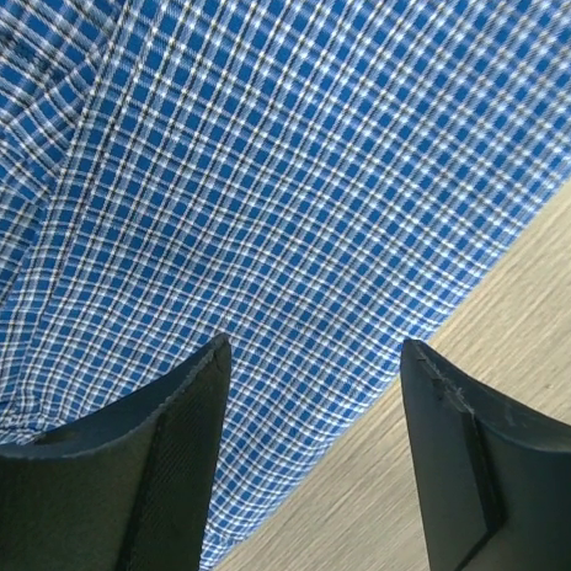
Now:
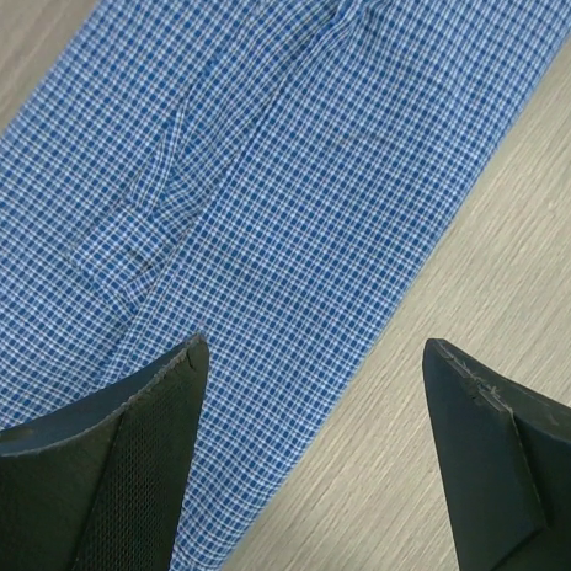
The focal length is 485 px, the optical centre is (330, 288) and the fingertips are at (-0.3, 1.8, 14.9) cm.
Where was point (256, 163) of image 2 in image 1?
out of view
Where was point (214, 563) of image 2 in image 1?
[245, 530]
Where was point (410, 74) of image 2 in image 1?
out of view
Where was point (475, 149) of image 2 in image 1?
out of view
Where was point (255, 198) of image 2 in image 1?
out of view
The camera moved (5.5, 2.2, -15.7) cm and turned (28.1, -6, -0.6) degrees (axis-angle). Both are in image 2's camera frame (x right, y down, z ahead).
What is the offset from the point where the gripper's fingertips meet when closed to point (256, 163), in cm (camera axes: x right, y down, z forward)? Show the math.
Match in image 1: out of view, so can't triangulate
Depth by eye: about 29.7 cm
Right of the camera = (x - centre x) * depth / focal length = (256 - 330) * 29.7 / 485 = -4.5 cm
Down from the camera = (y - centre y) * depth / focal length = (163 - 288) * 29.7 / 485 = -7.7 cm
Offset = (right, down, depth) - fingertips = (-4.5, -7.7, 29.7) - (-0.3, 1.8, 14.9) = (-4.2, -9.5, 14.8) cm
Is that point where the fingertips would close? no
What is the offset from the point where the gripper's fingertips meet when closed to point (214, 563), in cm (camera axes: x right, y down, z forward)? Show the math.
Match in image 1: (245, 530)
Lens distortion: small
Without the rotation = (245, 530) rotated by (-28.1, 6, 0.6) degrees = (261, 959)
Parallax in y = 959 - 563 = 396 px
Pixels from centre = 959 - 288 = 671 px
Depth = (focal length * move down - pixels from centre * move ahead) / parallax = (485 * 2.2 - 671 * (-15.7)) / 396 = (1067 - (-10534.7)) / 396 = 11601.7 / 396 = 29.3 cm
Right of the camera: about -7.1 cm
Down from the camera: about 16.8 cm
Offset = (right, down, depth) - fingertips = (-7.1, 16.8, 29.3) - (-0.3, 1.8, 14.9) = (-6.8, 15.0, 14.4) cm
Is that point where the fingertips would close? no
